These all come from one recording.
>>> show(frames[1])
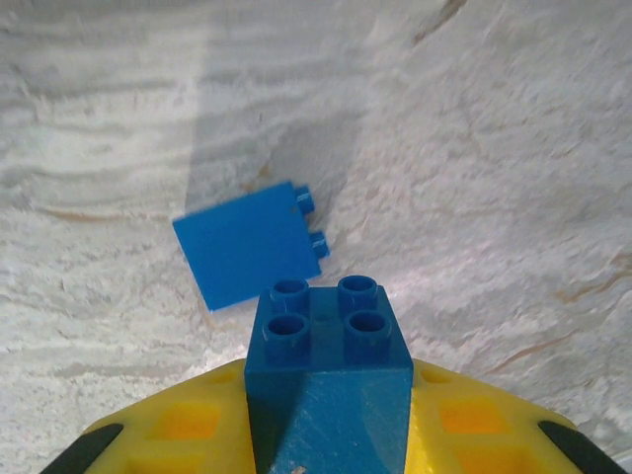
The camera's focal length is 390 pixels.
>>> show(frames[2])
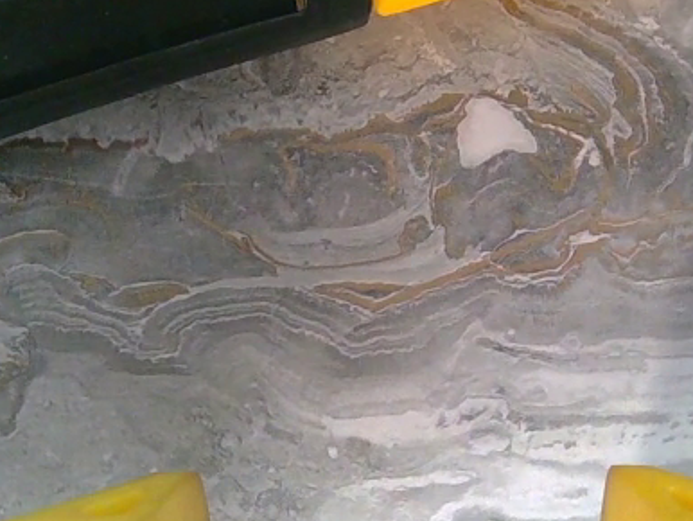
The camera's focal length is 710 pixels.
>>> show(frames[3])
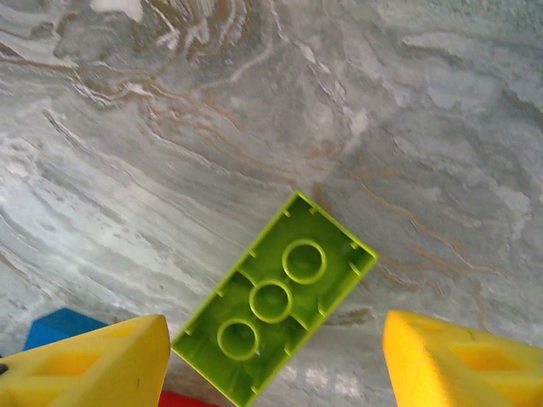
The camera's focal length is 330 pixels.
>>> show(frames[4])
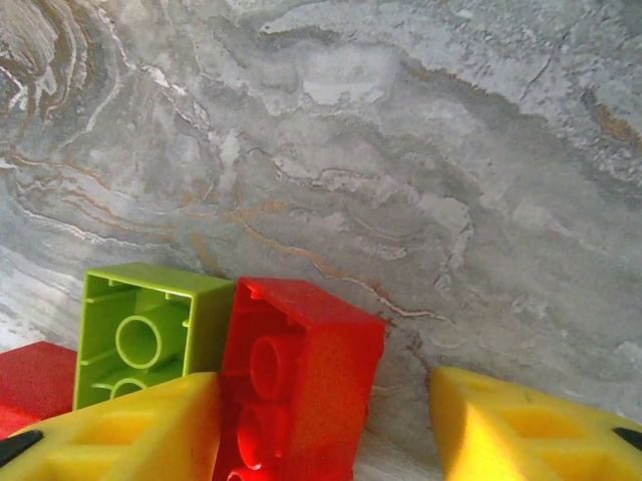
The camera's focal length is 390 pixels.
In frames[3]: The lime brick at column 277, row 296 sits 10.5 cm from the camera.
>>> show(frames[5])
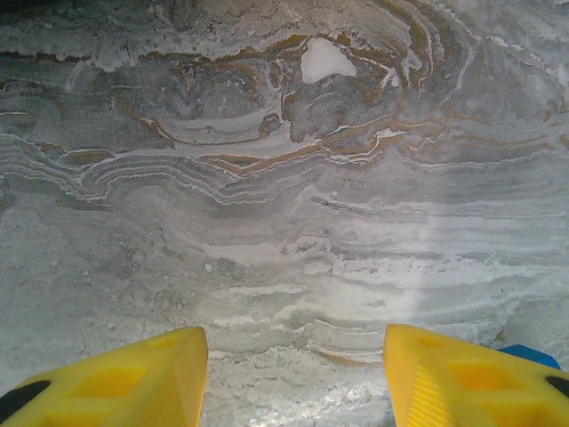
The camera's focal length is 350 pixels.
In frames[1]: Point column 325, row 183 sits 13.4 cm from the camera.
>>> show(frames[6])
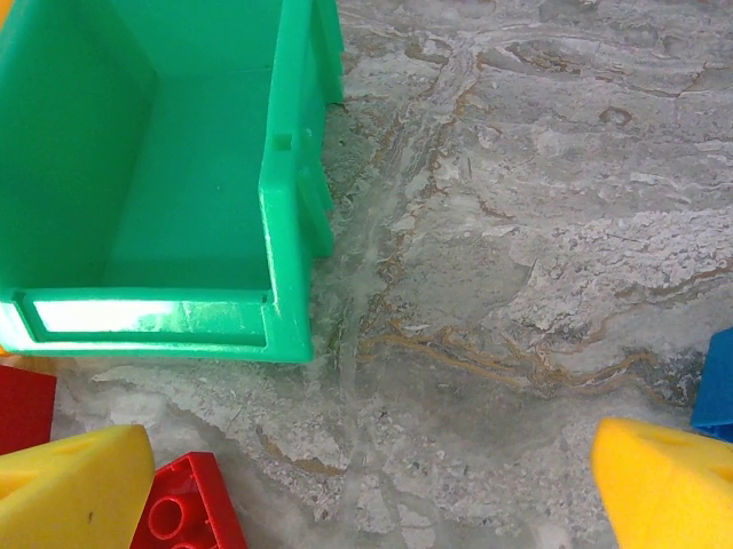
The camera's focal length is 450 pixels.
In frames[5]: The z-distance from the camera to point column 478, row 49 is 14.5 cm.
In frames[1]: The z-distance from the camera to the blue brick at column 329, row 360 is 6.8 cm.
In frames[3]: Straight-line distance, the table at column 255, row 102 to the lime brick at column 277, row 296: 7.0 cm.
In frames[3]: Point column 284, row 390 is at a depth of 12.3 cm.
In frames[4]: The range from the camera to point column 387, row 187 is 9.9 cm.
